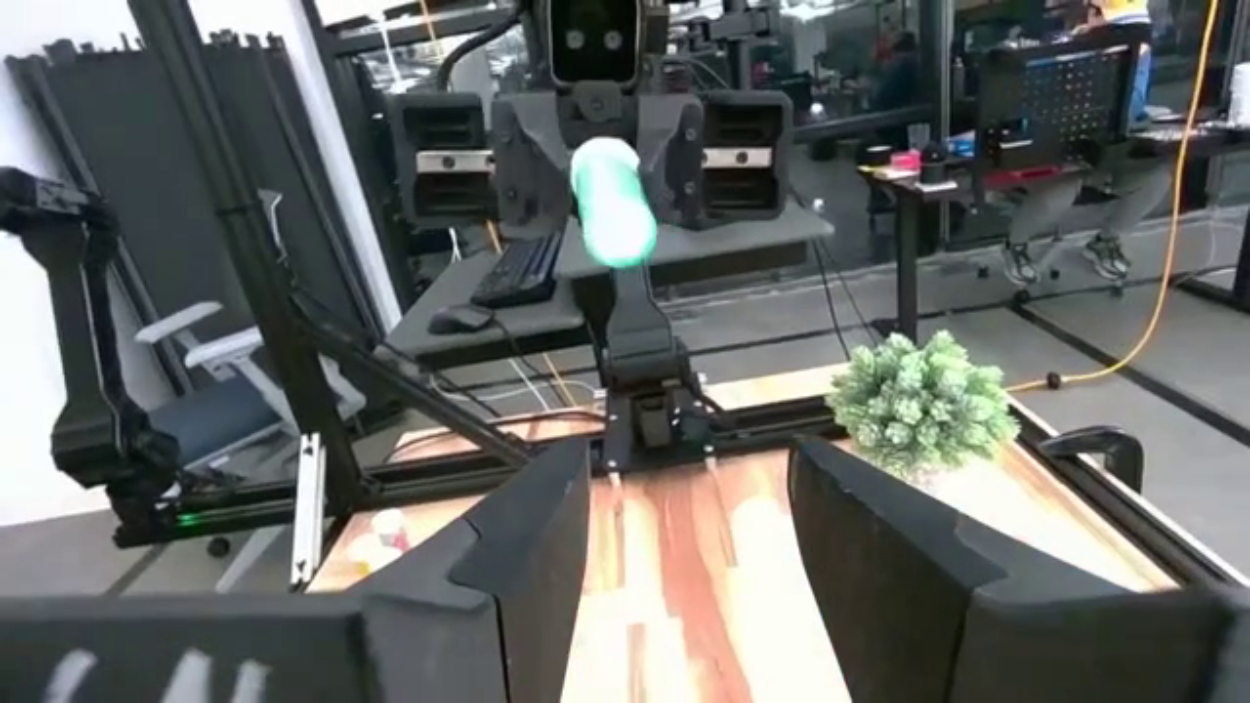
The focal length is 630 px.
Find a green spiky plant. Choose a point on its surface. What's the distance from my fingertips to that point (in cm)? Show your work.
Where the fingertips would meet: at (700, 457), depth ≈ 10.9 cm
Green spiky plant: at (918, 403), depth ≈ 52.5 cm
Forward = object depth - fingertip depth = 52.5 - 10.9 = 41.6 cm
Right of the fingertips ≈ 22.2 cm
Down from the fingertips ≈ 2.6 cm
Straight-line distance = √(forward² + right² + down²) = √(41.6² + 22.2² + 2.6²) = 47.2 cm
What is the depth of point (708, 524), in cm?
59.8
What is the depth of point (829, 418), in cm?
71.3
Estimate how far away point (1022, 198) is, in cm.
285.9
